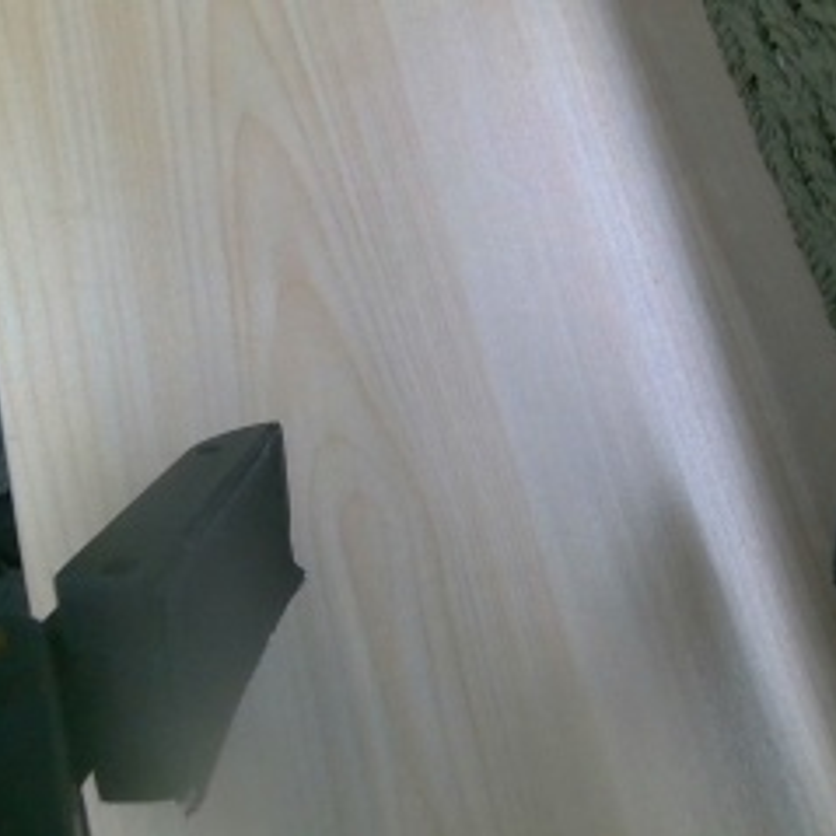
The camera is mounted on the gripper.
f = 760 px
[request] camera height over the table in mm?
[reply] 158
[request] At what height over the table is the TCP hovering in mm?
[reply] 46
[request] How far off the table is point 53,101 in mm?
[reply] 0
